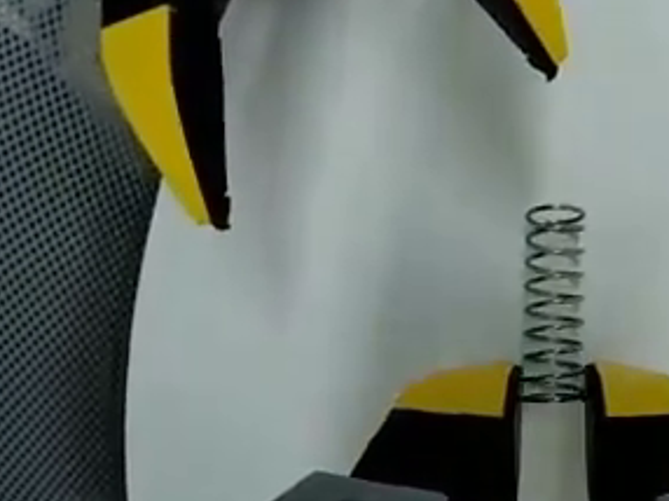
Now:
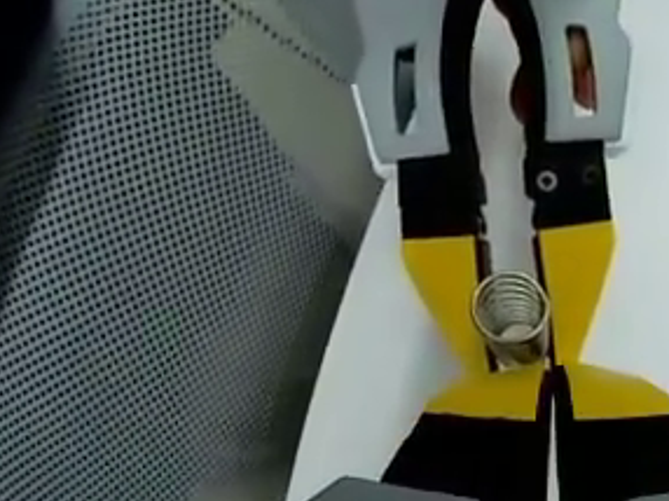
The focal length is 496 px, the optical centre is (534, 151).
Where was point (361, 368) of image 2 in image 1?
[165, 392]
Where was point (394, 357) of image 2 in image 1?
[195, 376]
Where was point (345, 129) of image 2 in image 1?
hidden
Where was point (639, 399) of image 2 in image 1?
on the gripper
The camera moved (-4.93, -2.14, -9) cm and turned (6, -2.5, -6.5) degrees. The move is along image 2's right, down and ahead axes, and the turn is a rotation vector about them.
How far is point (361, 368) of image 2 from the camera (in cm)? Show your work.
Same point in image 1: (165, 392)
Lens distortion: too large to triangulate
Depth: about 20.6 cm
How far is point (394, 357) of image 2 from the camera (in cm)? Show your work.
Same point in image 1: (195, 376)
Lens distortion: too large to triangulate
Depth: about 20.9 cm
